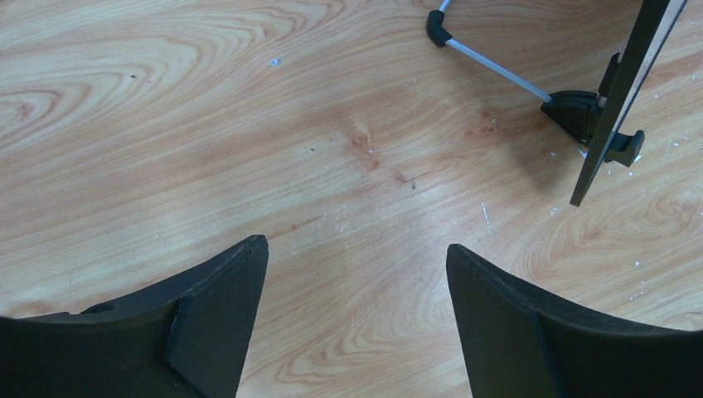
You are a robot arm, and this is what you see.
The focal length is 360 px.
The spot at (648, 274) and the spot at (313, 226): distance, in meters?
0.247 m
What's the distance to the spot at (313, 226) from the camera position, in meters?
0.226 m
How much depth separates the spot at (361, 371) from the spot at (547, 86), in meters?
0.038 m
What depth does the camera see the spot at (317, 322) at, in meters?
0.221 m
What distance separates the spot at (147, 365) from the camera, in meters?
0.067 m
